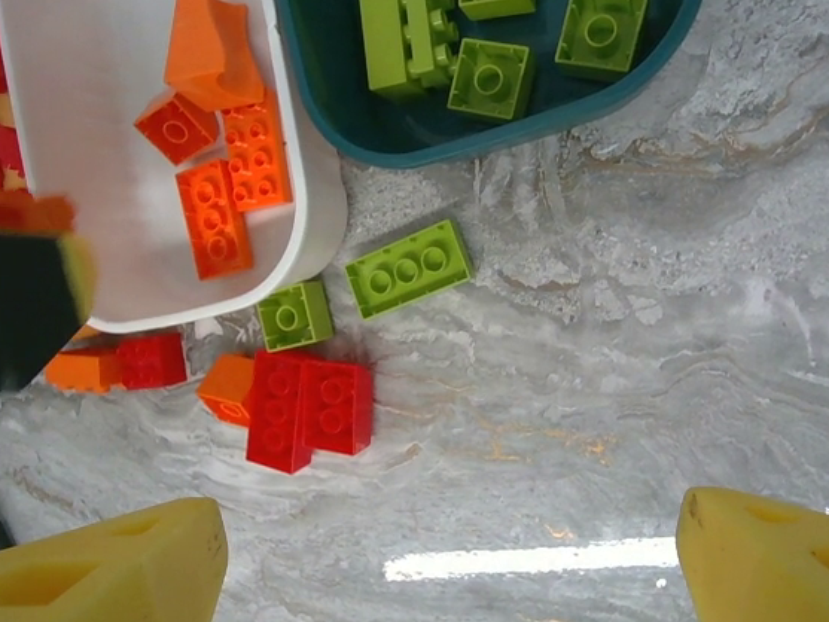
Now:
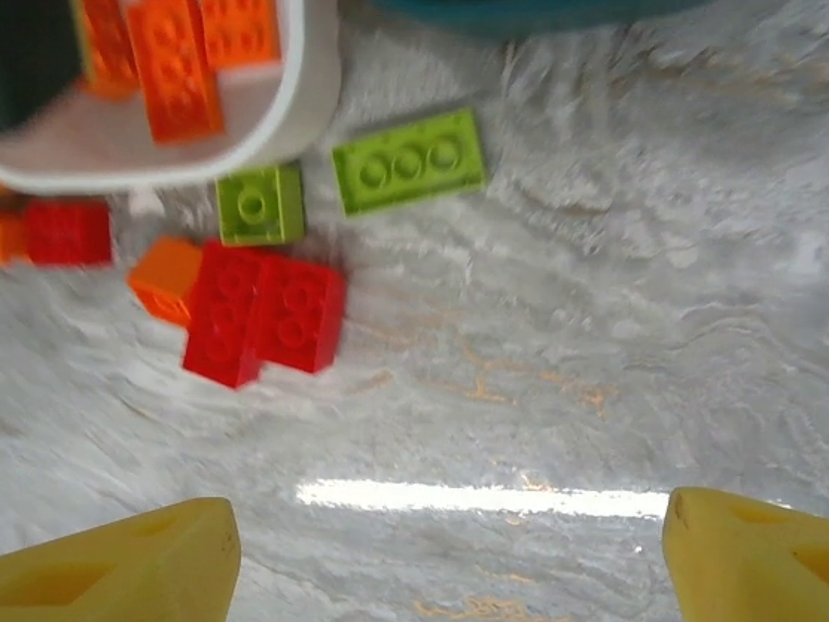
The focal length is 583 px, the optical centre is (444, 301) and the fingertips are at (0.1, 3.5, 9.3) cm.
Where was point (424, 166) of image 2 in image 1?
[420, 269]
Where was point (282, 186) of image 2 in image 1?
[307, 297]
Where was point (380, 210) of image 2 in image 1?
[390, 309]
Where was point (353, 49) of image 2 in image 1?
[353, 182]
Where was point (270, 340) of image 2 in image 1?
[315, 429]
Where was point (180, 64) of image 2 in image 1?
[218, 215]
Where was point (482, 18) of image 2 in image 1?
[443, 156]
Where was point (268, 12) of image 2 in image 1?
[280, 165]
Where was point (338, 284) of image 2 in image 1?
[365, 375]
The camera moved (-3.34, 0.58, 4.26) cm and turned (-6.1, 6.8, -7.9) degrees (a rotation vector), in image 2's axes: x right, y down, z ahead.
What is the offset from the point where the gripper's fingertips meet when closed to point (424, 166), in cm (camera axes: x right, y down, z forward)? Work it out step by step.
Same point in image 1: (420, 269)
Lens distortion: small
Corrected for the turn = (420, 269) rotated by (6.1, -6.8, 7.9) degrees = (359, 198)
Parallax in x = 359 − 424 = -65 px
Pixels from centre = 359 − 444 = -85 px
Depth = (focal length × move right − pixels from centre × move ahead) ÷ parallax = (583 × (-3.34) − (-85) × 4.26) ÷ (-65) = (-1947.22 − (-362.1)) ÷ (-65) = -1585.12 ÷ (-65) = 24.4 cm
Right of the camera = (x − centre x) × depth ÷ focal length = (424 − 444) × 24.4 ÷ 583 = -0.8 cm
Down from the camera = (y − centre y) × depth ÷ focal length = (166 − 301) × 24.4 ÷ 583 = -5.7 cm
Offset = (right, down, depth) − fingertips = (-0.8, -5.7, 24.4) − (0.1, 3.5, 9.3) = (-0.9, -9.2, 15.1) cm
Between the fingers? no
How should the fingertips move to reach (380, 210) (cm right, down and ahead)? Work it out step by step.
Same point in image 1: (390, 309)
Lens distortion: small
Corrected for the turn = (390, 309) rotated by (6.1, -6.8, 7.9) degrees = (323, 234)
Parallax in x = 323 − 380 = -57 px
Pixels from centre = 323 − 444 = -121 px
Depth = (focal length × move right − pixels from centre × move ahead) ÷ parallax = (583 × (-3.34) − (-121) × 4.26) ÷ (-57) = (-1947.22 − (-515.46)) ÷ (-57) = -1431.76 ÷ (-57) = 25.1 cm
Right of the camera = (x − centre x) × depth ÷ focal length = (380 − 444) × 25.1 ÷ 583 = -2.8 cm
Down from the camera = (y − centre y) × depth ÷ focal length = (210 − 301) × 25.1 ÷ 583 = -3.9 cm
Offset = (right, down, depth) − fingertips = (-2.8, -3.9, 25.1) − (0.1, 3.5, 9.3) = (-2.9, -7.4, 15.8) cm
Between the fingers? no
